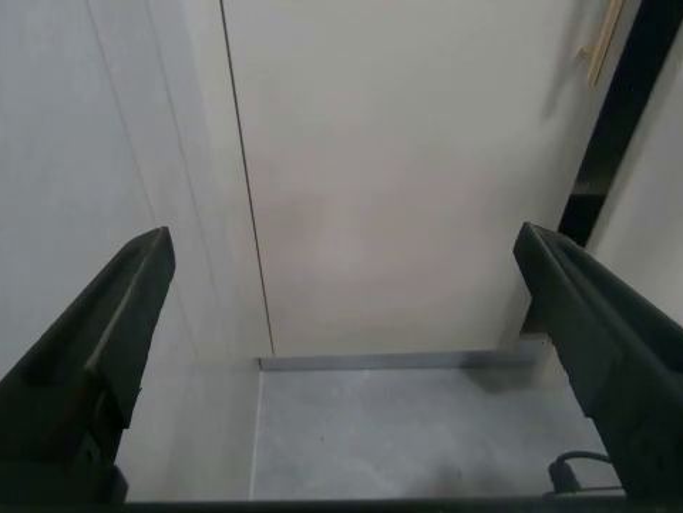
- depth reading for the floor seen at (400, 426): 78.1 cm.
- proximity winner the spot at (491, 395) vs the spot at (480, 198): The spot at (480, 198).
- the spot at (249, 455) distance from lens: 69.6 cm.
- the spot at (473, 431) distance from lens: 78.0 cm.
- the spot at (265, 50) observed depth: 43.9 cm.
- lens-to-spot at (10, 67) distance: 16.8 cm.
